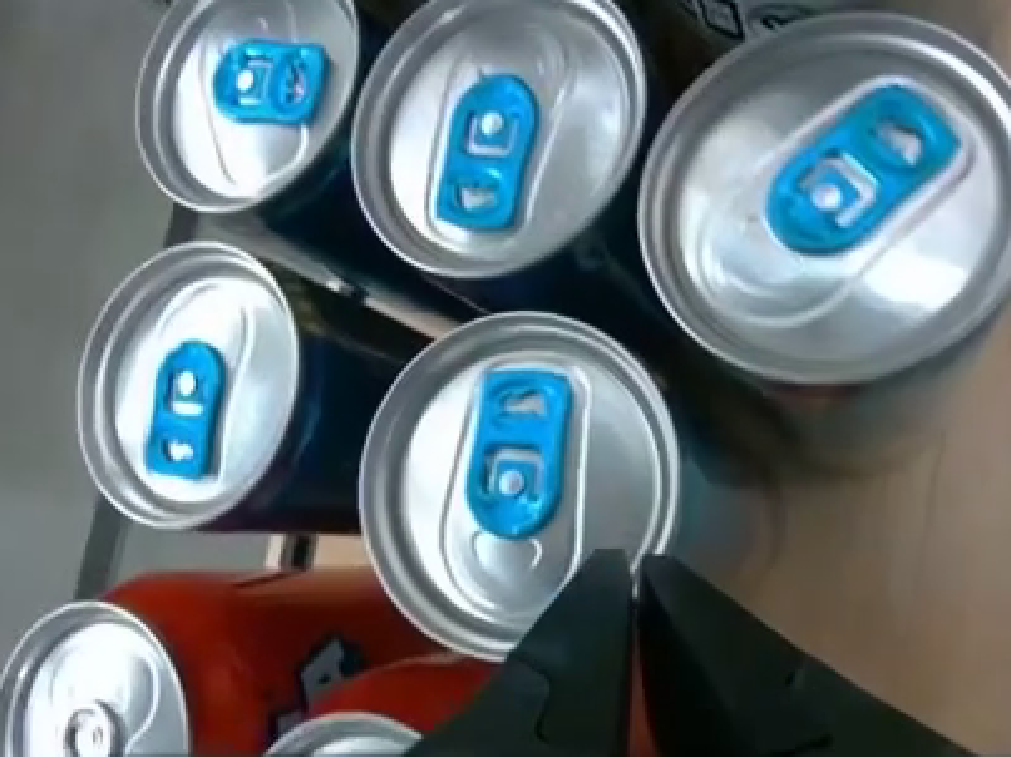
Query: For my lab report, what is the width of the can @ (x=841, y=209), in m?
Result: 0.051 m.
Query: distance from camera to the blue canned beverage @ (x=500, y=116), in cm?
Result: 12.6 cm.
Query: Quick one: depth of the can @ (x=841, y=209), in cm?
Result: 10.6 cm.
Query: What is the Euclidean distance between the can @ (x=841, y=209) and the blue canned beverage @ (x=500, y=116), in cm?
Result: 5.4 cm.
